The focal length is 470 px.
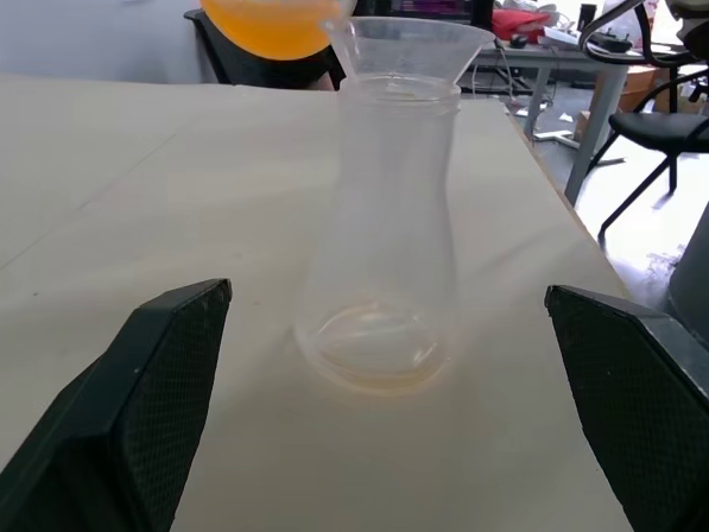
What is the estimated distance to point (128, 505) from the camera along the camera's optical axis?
6.1cm

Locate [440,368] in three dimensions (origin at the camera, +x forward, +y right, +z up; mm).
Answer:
(212, 39, -47)

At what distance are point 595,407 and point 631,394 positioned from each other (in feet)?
0.039

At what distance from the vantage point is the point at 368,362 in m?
0.214

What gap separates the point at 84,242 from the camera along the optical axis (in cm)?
30.3

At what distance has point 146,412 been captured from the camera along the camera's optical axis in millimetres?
62

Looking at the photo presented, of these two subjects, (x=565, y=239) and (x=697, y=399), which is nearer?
(x=697, y=399)

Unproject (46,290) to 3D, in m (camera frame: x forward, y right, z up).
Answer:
(0.257, -0.170, -0.014)

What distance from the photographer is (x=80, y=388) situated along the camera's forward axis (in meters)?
0.060

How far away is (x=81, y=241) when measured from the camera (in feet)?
0.998

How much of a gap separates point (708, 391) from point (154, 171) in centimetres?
42.6

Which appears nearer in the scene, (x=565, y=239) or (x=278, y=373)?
(x=278, y=373)

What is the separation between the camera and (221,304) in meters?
0.096

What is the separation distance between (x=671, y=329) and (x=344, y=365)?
155mm

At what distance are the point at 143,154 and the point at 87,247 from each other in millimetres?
177

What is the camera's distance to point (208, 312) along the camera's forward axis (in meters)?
0.087

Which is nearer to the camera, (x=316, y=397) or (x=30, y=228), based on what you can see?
(x=316, y=397)
